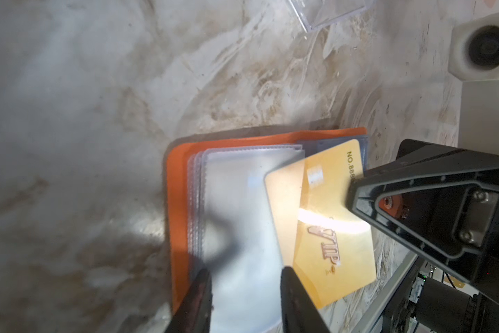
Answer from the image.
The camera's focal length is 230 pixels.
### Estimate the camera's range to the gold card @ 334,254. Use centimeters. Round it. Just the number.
13

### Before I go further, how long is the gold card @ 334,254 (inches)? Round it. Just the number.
3

